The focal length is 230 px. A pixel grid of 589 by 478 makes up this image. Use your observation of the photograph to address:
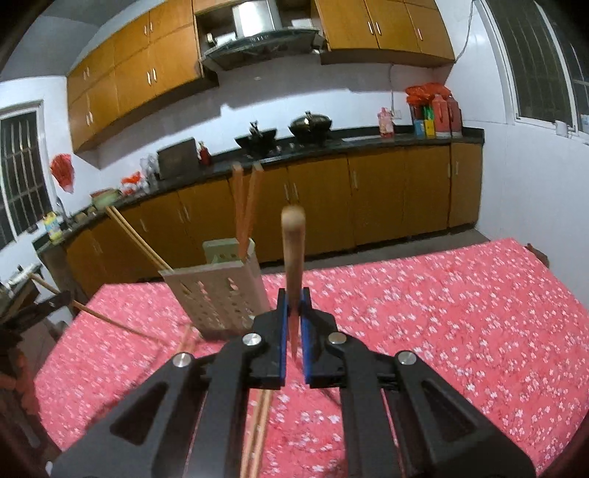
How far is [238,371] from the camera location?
2.43 inches

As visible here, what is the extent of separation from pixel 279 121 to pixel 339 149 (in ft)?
2.331

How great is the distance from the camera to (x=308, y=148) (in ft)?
4.517

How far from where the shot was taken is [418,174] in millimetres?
1321

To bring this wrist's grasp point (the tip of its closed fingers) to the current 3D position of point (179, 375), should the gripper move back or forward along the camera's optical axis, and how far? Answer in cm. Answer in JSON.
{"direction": "back", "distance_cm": 7.3}

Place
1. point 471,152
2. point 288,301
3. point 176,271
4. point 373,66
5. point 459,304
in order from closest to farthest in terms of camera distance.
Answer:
point 288,301 → point 176,271 → point 459,304 → point 471,152 → point 373,66

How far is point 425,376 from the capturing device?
5.5cm

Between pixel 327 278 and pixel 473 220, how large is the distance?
1.810 metres

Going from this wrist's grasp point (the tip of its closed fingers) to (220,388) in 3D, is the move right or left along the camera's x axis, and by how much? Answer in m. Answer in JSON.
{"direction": "left", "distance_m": 0.023}

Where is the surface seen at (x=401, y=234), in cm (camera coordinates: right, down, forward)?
(79.3, -3.7, 152.7)

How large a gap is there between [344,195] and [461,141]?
1015 millimetres

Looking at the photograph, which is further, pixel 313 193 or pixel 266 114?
pixel 266 114

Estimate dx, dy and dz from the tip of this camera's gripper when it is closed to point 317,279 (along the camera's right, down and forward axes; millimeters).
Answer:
(45, 40, 303)

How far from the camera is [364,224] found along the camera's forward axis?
58.59 inches

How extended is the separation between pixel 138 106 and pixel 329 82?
1568 mm

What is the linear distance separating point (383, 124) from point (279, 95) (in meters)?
0.890

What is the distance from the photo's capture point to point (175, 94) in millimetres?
1343

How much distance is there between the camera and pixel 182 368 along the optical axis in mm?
60

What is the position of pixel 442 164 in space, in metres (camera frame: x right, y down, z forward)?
(1.049, -0.531, 1.277)

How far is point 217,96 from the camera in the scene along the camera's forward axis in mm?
1569

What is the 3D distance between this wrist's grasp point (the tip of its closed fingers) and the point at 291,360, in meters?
0.197

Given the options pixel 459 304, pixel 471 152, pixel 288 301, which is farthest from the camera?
pixel 471 152

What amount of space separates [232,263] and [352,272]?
0.257 m

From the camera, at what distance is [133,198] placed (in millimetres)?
1430

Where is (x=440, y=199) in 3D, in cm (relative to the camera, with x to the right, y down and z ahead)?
(107.8, -29.9, 139.1)

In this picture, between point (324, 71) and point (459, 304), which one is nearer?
point (459, 304)

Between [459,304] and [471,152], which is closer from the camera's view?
[459,304]
